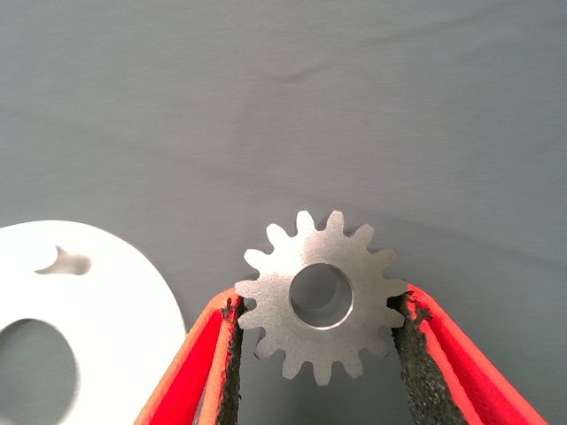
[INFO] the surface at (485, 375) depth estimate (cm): 6.2
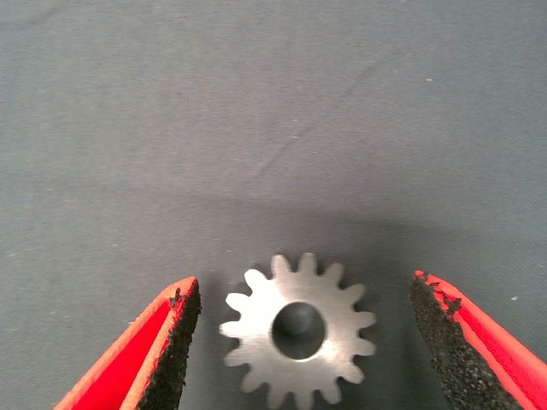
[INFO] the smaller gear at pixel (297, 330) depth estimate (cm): 11.1
